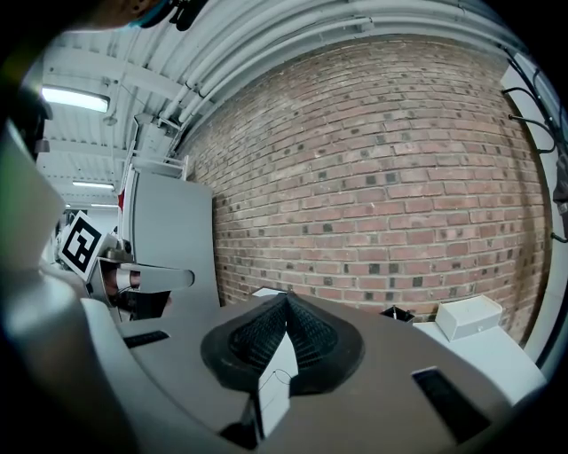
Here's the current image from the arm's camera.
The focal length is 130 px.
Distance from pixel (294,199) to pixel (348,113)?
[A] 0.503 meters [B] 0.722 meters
A
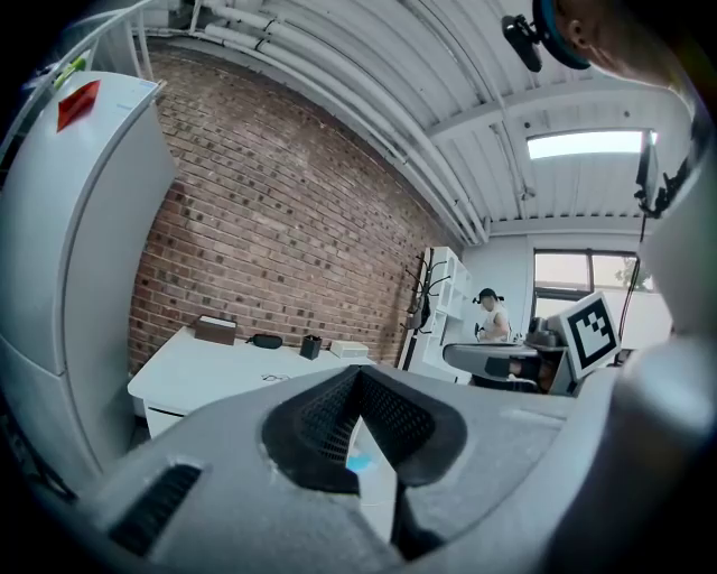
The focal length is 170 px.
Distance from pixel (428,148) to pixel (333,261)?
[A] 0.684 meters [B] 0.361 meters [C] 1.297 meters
C
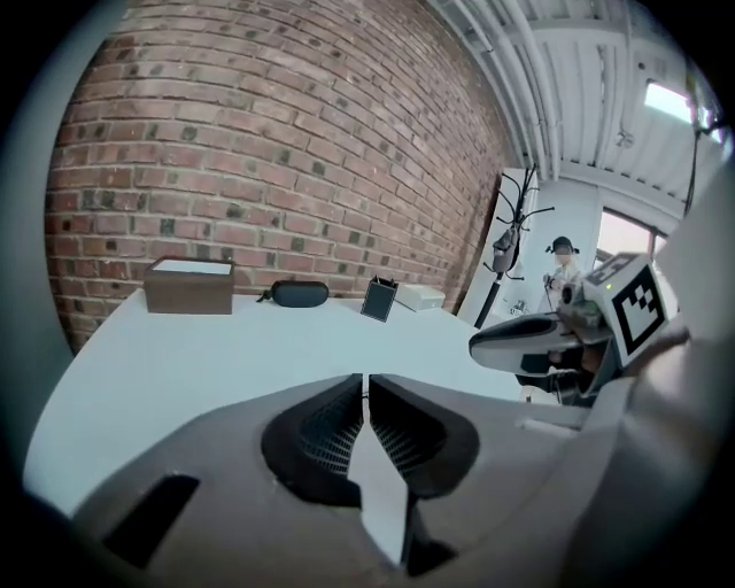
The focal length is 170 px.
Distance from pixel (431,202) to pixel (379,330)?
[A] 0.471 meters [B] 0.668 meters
B
